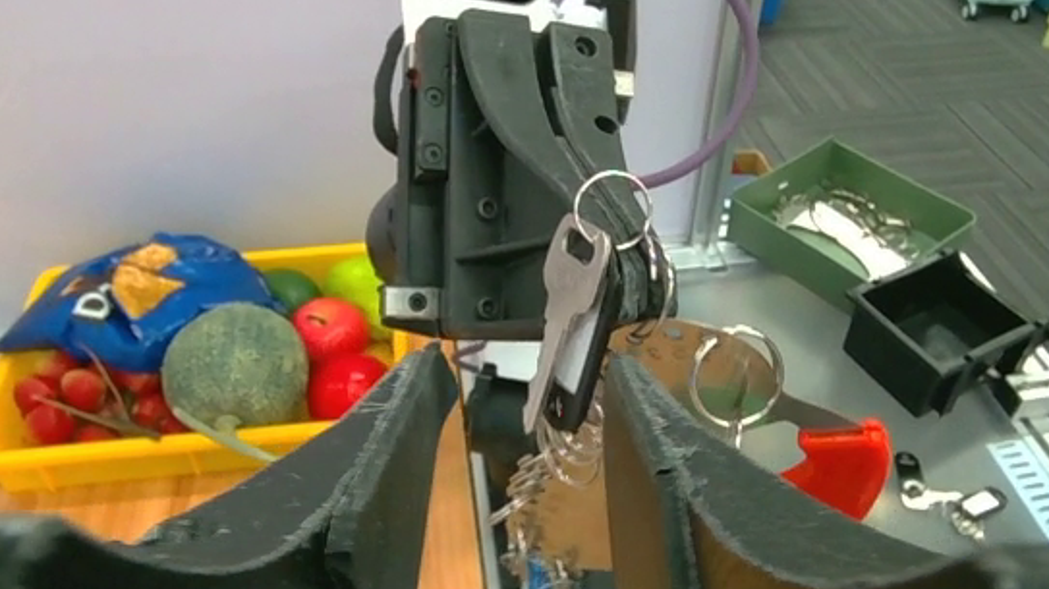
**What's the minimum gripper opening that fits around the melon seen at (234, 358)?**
11.6 centimetres

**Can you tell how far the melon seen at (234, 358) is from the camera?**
68.4 centimetres

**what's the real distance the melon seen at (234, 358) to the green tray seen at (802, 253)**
58.6 centimetres

